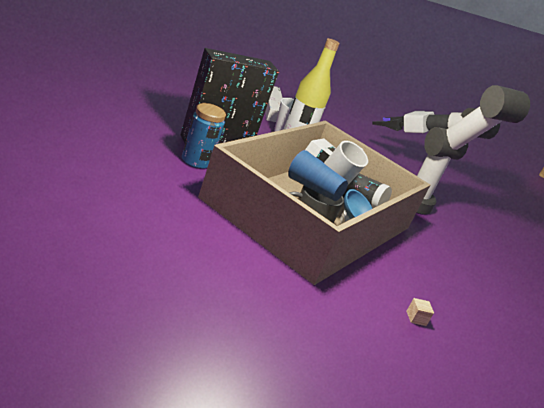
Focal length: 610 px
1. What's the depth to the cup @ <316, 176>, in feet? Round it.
About 4 feet.
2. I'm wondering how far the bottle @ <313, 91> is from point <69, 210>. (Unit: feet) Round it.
About 2 feet.
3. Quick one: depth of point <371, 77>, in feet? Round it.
About 8 feet.
